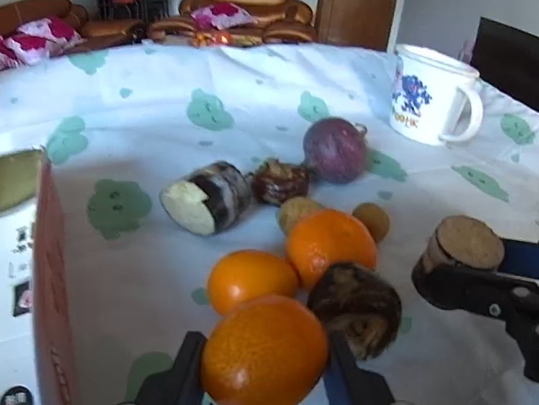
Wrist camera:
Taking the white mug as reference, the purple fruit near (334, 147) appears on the left side in the photo.
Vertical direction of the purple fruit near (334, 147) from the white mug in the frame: down
